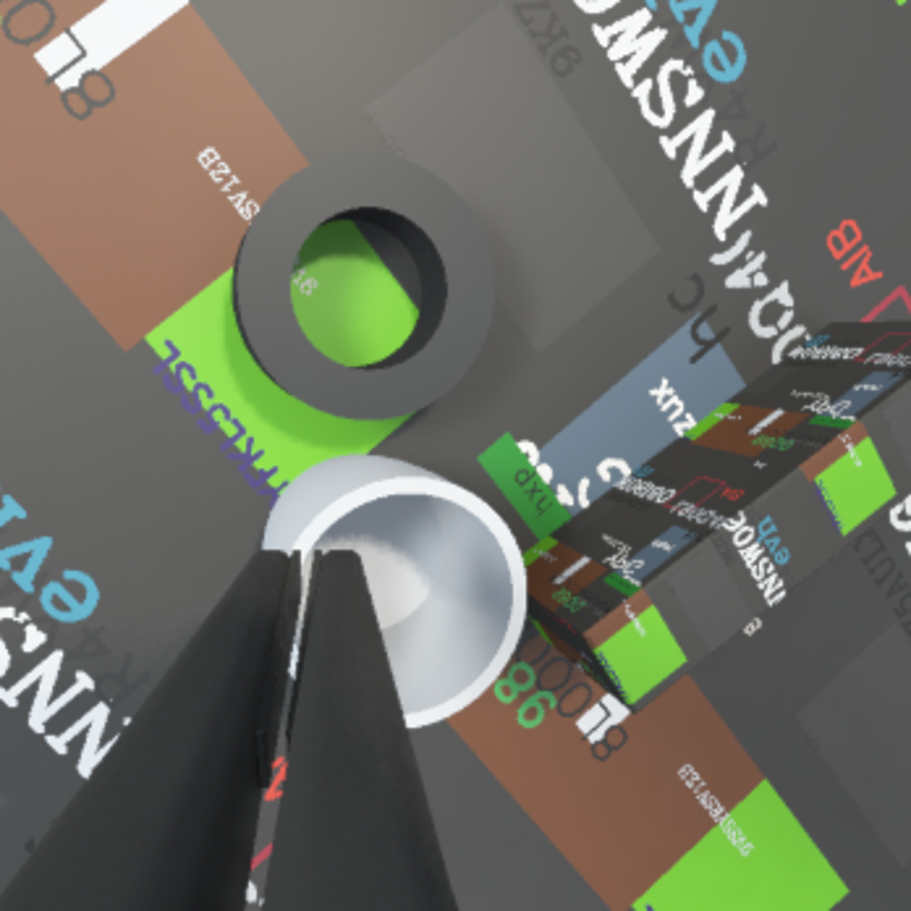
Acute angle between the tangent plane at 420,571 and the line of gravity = 89 degrees
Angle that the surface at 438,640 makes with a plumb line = 2 degrees
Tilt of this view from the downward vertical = 20 degrees
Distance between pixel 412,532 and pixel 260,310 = 6.1 centimetres
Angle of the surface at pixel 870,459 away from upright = 90 degrees
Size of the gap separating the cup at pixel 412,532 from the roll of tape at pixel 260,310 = 0.8 centimetres
